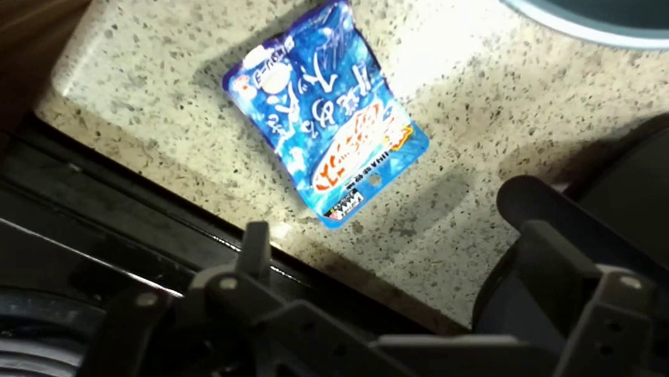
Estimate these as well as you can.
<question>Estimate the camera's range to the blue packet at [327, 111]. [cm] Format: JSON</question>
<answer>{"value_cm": 25.4}</answer>
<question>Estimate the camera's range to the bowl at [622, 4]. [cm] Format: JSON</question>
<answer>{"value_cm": 23.4}</answer>
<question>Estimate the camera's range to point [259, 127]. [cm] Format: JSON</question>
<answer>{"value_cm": 25.5}</answer>
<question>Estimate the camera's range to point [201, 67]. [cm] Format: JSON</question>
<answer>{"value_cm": 24.5}</answer>
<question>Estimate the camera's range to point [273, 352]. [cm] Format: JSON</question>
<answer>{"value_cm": 8.9}</answer>
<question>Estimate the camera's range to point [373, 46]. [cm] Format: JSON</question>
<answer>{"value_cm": 26.7}</answer>
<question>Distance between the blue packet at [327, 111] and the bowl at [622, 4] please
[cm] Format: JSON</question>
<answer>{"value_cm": 15.3}</answer>
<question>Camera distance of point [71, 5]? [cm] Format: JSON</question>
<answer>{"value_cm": 45.4}</answer>
